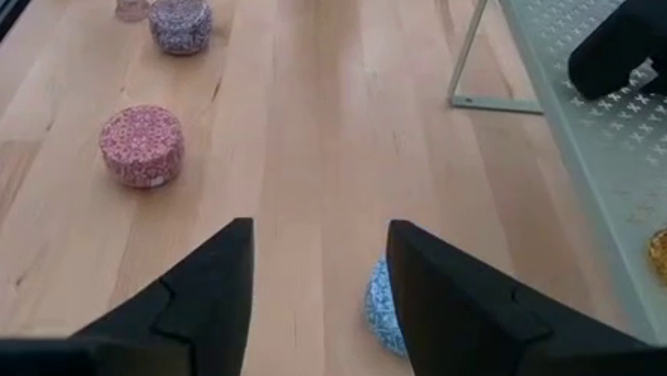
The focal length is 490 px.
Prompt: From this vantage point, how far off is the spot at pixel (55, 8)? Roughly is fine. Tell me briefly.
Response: I'd say 0.50 metres.

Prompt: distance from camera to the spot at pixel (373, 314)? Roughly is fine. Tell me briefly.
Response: Looks like 0.31 metres.

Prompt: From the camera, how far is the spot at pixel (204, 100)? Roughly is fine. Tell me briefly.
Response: The depth is 0.44 metres.

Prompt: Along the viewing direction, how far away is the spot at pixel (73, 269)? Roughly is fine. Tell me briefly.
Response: Maybe 0.32 metres.

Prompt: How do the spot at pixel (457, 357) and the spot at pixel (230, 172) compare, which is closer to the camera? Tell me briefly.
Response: The nearer one is the spot at pixel (457, 357).

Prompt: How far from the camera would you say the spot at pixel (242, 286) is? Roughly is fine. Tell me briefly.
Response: The camera is 0.09 metres from the spot at pixel (242, 286).

